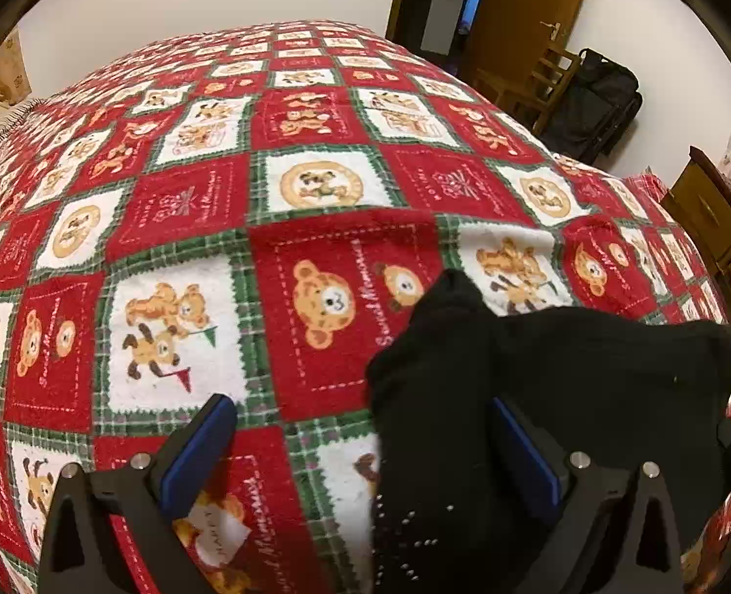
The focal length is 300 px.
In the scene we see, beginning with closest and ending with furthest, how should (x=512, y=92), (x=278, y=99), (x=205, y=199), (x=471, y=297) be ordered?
(x=471, y=297) → (x=205, y=199) → (x=278, y=99) → (x=512, y=92)

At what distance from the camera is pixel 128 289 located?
0.394 ft

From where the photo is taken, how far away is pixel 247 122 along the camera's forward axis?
8.54 inches

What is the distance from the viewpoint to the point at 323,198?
16.7 cm

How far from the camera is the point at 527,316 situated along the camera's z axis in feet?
0.42

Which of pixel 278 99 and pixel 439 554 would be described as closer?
pixel 439 554

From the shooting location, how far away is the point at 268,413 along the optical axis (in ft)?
0.34

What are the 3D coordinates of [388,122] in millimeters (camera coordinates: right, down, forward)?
(22, -156, 235)

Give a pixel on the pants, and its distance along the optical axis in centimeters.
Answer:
[563, 369], 10.6 centimeters

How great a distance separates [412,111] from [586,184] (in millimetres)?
199

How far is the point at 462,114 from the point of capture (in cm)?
29.0

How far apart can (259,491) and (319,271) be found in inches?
3.92

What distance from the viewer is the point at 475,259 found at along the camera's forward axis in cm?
15.6

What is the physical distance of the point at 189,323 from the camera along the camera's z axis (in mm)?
118

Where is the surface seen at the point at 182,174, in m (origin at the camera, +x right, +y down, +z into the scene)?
(-0.130, -0.090, 0.173)

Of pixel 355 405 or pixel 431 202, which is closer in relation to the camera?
pixel 355 405

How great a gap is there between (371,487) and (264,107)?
0.31 metres

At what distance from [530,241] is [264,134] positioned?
0.21m
